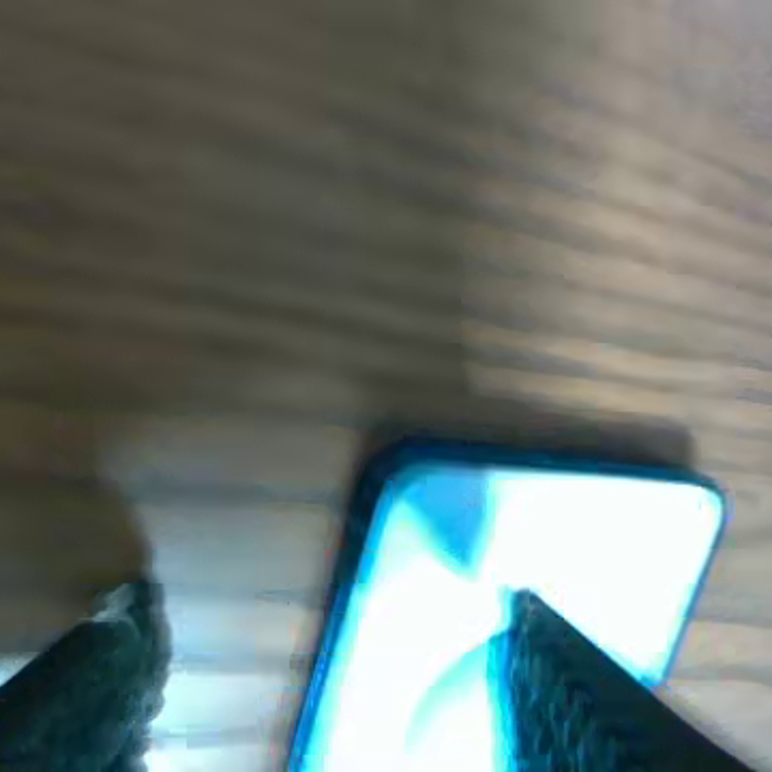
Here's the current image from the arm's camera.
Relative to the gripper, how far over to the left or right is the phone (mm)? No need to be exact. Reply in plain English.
My estimate is 25 millimetres to the right.
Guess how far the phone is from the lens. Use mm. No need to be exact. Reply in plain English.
Approximately 107 millimetres.
